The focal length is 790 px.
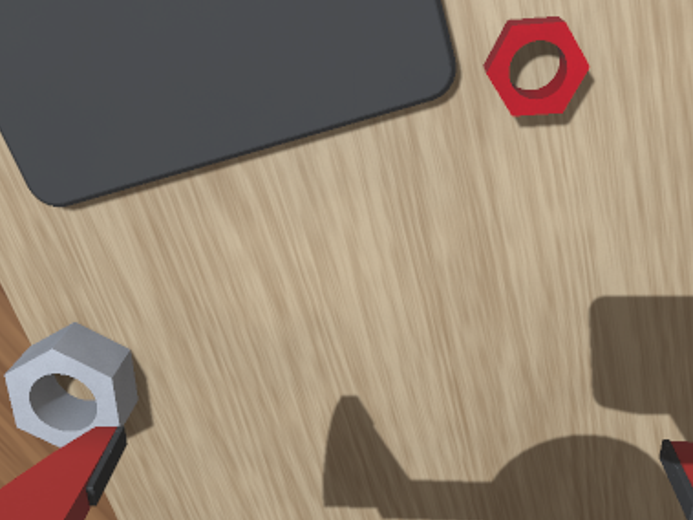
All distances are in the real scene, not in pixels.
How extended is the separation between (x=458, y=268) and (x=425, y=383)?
0.048 m

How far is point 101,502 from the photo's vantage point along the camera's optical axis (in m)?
0.326

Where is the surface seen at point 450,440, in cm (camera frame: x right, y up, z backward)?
(4.0, -6.9, -30.0)

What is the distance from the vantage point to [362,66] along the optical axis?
0.786 ft

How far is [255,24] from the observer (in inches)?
9.35

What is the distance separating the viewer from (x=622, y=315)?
273 millimetres

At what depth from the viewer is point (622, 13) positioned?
9.27 inches

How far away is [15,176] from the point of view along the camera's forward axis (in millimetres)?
272

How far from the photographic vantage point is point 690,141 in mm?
248

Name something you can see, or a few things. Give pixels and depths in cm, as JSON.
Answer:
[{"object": "phone", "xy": [211, 33], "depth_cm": 24.0}, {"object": "nut", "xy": [562, 79], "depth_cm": 23.4}]

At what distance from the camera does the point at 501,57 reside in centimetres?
23.0

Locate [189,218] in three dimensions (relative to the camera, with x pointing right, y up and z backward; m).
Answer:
(-0.053, 0.014, -0.273)
